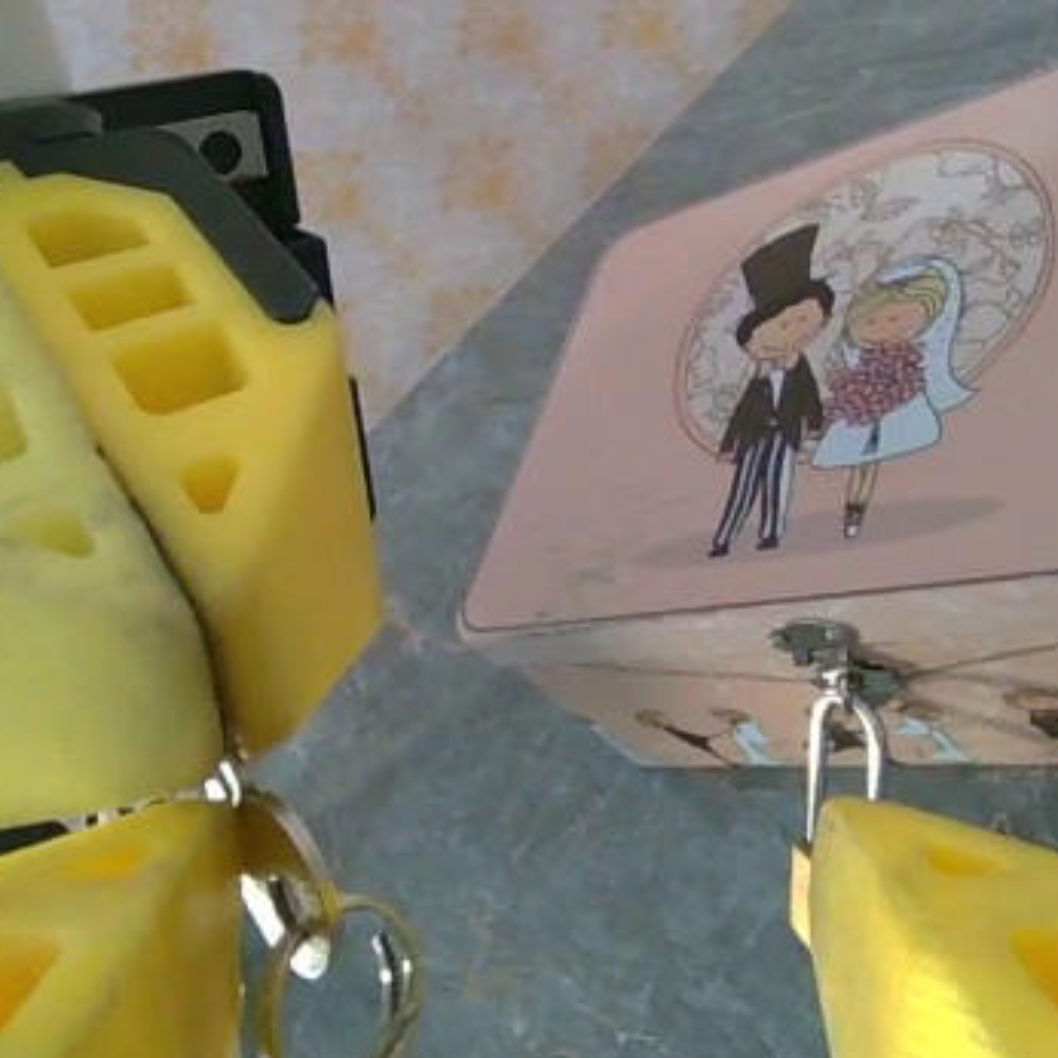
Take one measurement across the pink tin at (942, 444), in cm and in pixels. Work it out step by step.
True size ≈ 18.7 cm
Edges: (885, 136), (1001, 758)
Size in pixels = √((1001 - 885)² + (758 - 136)²) = 633 px
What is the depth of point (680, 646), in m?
0.312
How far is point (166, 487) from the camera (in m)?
0.091
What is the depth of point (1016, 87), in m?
0.349
